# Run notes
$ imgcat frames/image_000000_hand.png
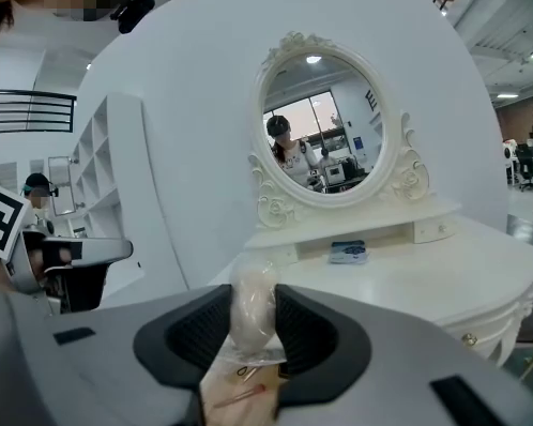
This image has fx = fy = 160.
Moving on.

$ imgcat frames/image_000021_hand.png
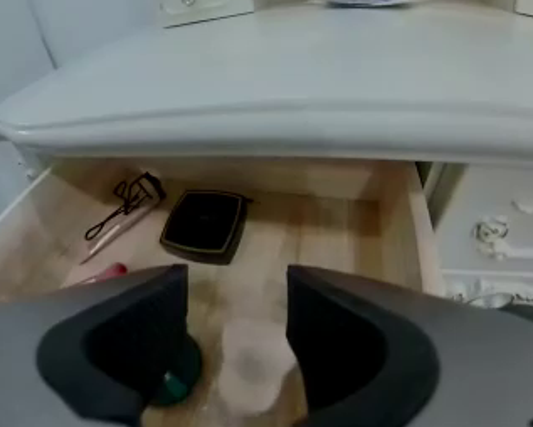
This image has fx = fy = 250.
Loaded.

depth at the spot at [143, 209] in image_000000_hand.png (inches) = 30.7
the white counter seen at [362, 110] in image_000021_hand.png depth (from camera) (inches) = 3.8
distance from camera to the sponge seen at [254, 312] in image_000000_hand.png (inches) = 4.0
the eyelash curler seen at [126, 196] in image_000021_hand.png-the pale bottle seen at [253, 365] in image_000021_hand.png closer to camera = pale bottle
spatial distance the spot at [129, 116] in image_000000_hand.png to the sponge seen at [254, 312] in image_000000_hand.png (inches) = 48.4
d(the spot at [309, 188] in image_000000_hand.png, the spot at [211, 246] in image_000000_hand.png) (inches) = 23.1
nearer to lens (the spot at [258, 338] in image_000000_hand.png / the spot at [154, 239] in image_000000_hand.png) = spot at [258, 338] in image_000000_hand.png
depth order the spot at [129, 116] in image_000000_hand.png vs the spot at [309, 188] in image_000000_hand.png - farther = spot at [129, 116] in image_000000_hand.png
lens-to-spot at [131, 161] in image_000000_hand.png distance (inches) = 28.4
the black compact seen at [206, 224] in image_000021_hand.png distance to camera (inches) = 8.7
